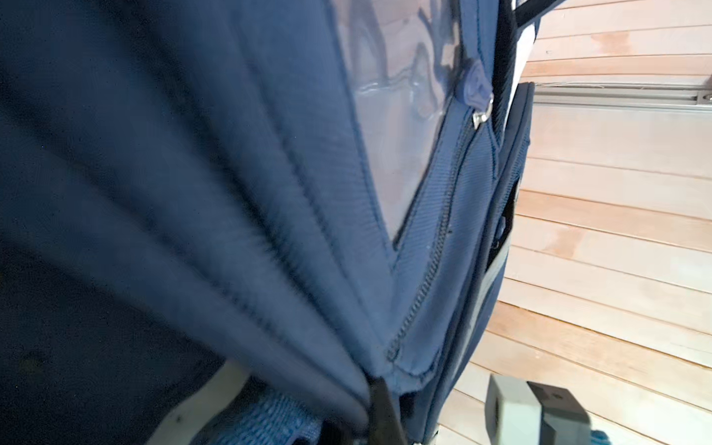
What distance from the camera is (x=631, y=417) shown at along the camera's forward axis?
62.5 cm

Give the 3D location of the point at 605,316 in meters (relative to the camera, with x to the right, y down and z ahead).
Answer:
(0.492, 0.172, 0.663)

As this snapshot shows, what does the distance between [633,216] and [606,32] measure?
1.103 ft

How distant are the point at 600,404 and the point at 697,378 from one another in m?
0.160

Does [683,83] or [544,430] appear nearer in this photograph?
[544,430]

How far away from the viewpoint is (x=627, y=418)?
0.628 meters

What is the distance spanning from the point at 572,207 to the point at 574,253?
9.2cm

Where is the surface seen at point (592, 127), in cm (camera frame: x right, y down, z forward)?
(51.5, -19.5, 71.2)

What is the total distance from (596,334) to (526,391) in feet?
2.030

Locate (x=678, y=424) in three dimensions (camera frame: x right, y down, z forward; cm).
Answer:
(56.6, 33.0, 59.5)

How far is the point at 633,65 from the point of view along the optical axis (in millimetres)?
615

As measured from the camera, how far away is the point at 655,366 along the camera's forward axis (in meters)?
0.620

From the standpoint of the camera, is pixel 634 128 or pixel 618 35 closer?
pixel 618 35

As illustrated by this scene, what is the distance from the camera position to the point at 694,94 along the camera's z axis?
0.618m

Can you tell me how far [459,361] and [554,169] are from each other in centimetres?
69.5

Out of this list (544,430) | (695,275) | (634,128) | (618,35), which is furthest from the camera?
(634,128)

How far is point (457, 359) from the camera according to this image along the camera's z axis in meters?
0.183

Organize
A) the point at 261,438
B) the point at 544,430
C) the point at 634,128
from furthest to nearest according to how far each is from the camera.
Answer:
the point at 634,128 → the point at 544,430 → the point at 261,438

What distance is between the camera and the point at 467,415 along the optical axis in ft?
2.439

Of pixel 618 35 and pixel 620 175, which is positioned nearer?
pixel 618 35

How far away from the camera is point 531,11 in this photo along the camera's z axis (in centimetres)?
17.9

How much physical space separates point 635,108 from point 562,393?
0.742 meters

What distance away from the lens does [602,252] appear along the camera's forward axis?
67.7cm
